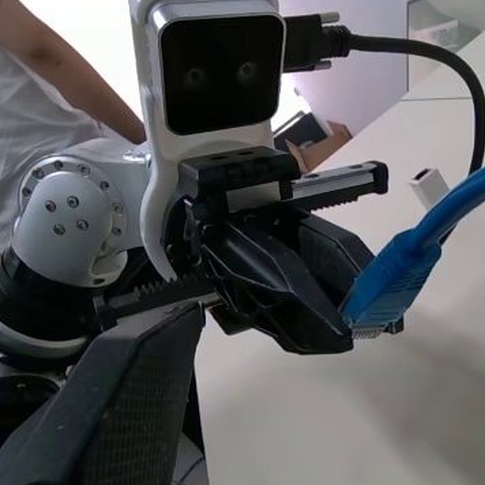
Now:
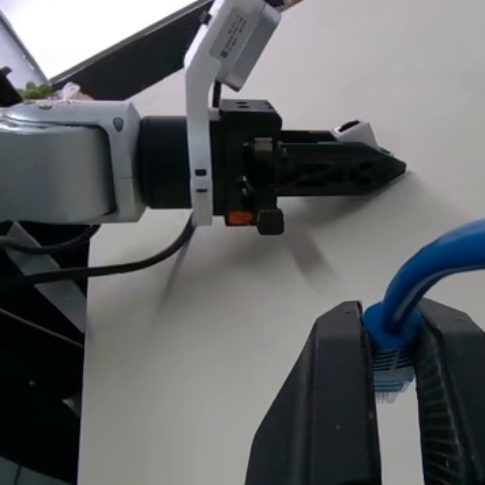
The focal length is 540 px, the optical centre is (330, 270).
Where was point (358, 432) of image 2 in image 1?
on the gripper
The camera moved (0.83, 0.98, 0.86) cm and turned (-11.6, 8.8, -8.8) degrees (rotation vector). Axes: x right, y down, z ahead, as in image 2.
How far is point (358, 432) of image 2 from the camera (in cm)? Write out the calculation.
Match in image 1: it moves with the camera, so can't triangulate
Depth by eye ≈ 6.3 cm
